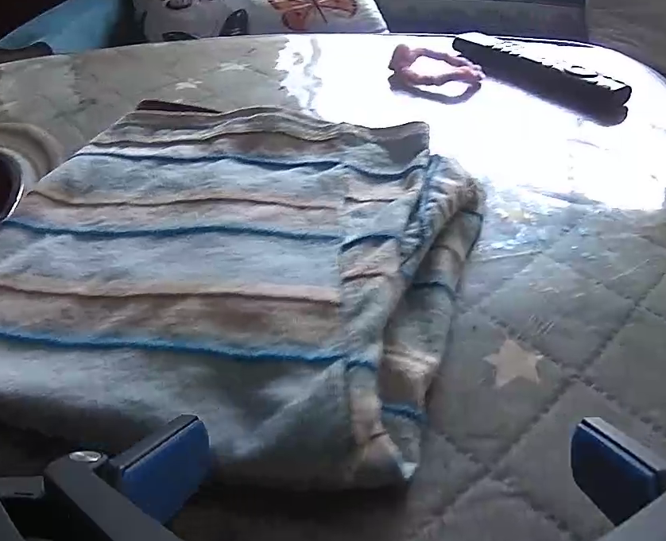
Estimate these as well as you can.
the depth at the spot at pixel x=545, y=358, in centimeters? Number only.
20.9
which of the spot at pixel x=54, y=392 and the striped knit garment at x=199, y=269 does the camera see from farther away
striped knit garment at x=199, y=269
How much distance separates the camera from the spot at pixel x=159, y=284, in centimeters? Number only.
20.6
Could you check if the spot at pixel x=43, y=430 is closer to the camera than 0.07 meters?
no
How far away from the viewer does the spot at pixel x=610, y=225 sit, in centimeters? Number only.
27.8
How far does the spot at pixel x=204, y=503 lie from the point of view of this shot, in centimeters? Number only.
16.6
